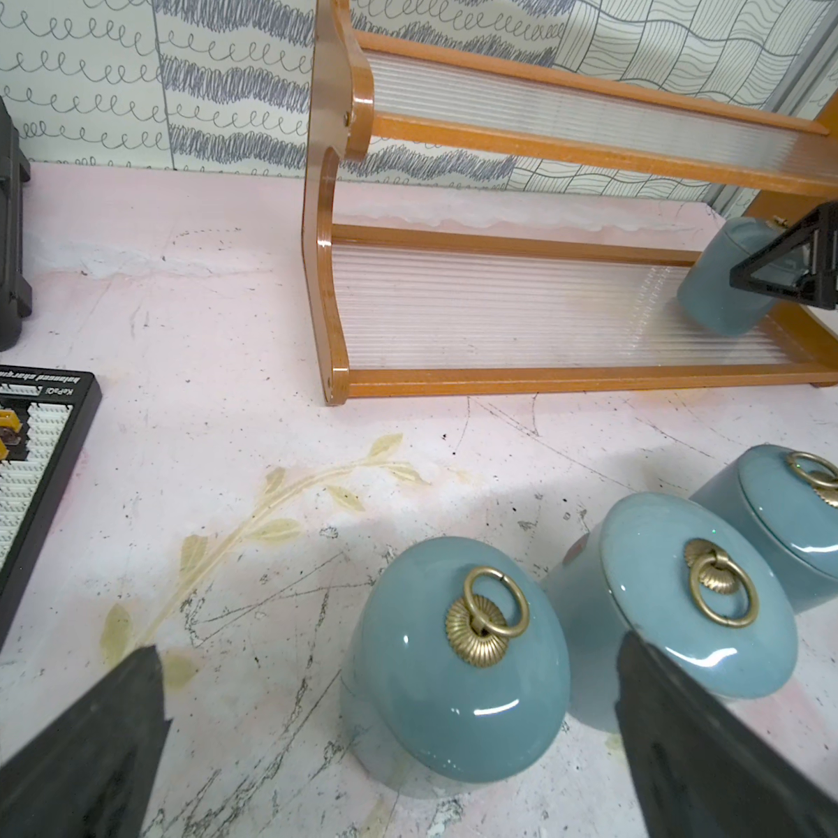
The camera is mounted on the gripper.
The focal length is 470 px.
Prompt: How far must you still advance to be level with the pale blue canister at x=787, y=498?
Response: 12.8 cm

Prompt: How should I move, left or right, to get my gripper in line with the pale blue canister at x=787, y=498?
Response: right

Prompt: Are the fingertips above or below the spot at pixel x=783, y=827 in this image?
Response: above

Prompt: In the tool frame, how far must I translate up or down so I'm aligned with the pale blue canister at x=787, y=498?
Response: down 5.7 cm

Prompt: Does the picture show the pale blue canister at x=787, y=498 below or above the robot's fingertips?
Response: above

